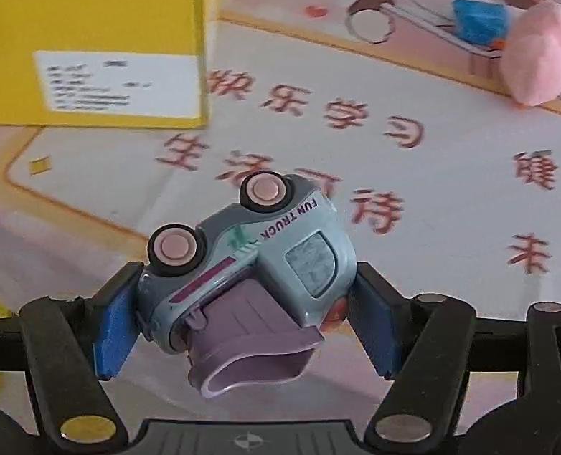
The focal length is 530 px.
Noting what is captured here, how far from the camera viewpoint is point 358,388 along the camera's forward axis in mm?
220

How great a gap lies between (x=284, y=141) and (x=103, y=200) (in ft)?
0.342

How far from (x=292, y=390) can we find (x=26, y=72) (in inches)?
8.23

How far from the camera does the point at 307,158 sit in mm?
290

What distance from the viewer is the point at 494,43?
0.361 meters

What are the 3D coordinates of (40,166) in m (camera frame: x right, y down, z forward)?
(-0.132, -0.031, 0.274)

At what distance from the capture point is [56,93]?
269 millimetres

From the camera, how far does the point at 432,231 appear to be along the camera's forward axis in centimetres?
26.8

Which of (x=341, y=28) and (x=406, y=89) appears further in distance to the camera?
(x=341, y=28)

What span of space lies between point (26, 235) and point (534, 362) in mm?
241

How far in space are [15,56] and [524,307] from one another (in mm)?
289

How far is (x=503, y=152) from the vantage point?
30.3 cm

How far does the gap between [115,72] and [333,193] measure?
13.0 cm

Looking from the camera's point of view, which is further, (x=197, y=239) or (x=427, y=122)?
(x=427, y=122)

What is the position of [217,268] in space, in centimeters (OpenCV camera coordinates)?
(-1.4, 0.9, 11.6)

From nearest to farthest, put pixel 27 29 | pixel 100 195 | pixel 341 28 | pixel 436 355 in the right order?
pixel 436 355, pixel 27 29, pixel 100 195, pixel 341 28

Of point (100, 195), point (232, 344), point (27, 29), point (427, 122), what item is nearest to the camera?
point (232, 344)

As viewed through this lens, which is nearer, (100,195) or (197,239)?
(197,239)

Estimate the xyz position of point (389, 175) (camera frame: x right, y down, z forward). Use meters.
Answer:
(0.060, -0.028, 0.287)

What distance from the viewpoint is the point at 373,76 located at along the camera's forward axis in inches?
13.17

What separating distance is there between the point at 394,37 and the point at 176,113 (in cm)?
17.6

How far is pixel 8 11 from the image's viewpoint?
222 mm

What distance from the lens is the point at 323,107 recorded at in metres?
0.315
